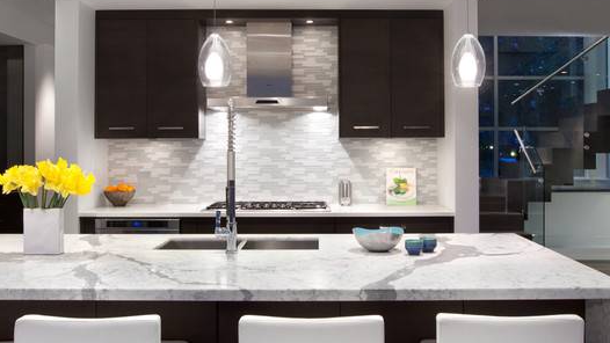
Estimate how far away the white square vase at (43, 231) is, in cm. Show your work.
Opposite edges: (43, 208), (43, 254)
Real size ≈ 21.0 cm
Size in the image = 254 − 208 = 46 px
Focal length ≈ 630 px
Depth = focal length × real size / size in the image = 630 × 21.0 / 46 = 287.6 cm
